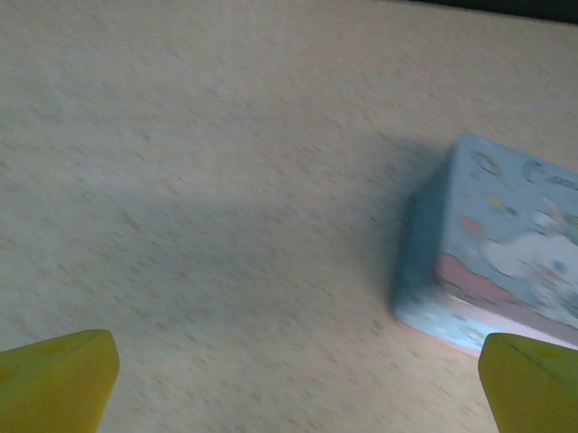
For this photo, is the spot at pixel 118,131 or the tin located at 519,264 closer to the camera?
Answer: The tin located at 519,264.
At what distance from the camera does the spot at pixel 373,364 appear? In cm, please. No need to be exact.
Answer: 24 cm.
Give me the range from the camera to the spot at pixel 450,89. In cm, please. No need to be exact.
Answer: 40 cm.
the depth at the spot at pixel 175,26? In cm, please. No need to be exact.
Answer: 38 cm.
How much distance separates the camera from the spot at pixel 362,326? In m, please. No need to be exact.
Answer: 0.25 m.
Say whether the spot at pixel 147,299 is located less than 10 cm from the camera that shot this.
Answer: No.
